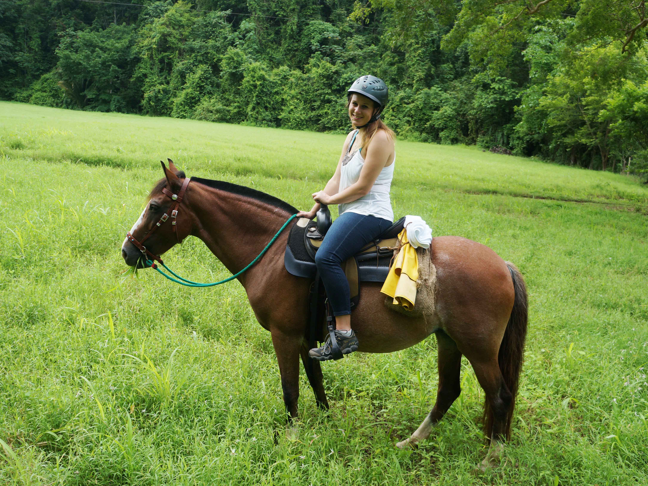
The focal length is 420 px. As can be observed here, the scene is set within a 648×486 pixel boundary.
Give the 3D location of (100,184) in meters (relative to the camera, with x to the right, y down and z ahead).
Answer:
(-4.85, -1.27, 9.17)

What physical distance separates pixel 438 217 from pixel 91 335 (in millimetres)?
7409

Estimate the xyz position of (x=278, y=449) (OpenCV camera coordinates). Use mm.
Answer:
(-335, 1512, 3089)

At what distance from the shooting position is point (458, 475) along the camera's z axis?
3.02 m

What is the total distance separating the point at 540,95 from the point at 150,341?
108 ft

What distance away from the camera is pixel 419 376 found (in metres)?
4.05

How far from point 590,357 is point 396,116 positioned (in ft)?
134

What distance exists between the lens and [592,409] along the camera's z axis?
12.3 ft

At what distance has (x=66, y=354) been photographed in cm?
389

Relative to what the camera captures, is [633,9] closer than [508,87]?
Yes

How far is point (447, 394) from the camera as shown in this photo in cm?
348

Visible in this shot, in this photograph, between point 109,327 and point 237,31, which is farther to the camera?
point 237,31

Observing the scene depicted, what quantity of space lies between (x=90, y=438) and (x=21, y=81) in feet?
214

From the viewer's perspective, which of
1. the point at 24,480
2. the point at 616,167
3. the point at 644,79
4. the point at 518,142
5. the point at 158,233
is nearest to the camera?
the point at 24,480

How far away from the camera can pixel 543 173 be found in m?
21.2

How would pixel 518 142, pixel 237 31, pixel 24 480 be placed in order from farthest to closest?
pixel 237 31
pixel 518 142
pixel 24 480

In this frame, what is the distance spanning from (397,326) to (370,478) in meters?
1.11

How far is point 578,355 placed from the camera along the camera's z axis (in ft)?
14.9

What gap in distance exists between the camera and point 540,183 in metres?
16.7

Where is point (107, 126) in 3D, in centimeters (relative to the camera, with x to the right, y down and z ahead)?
(-1178, -631, 2300)

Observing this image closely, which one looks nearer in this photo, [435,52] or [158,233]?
[158,233]

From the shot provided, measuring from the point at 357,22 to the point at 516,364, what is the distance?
54236mm

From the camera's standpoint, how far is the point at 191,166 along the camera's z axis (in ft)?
39.7
